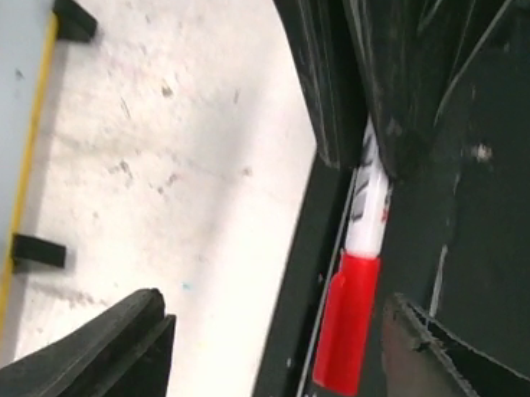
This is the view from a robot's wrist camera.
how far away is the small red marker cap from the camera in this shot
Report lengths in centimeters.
16.9 cm
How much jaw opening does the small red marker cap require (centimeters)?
1.3 cm
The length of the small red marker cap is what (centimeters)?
3.8 cm
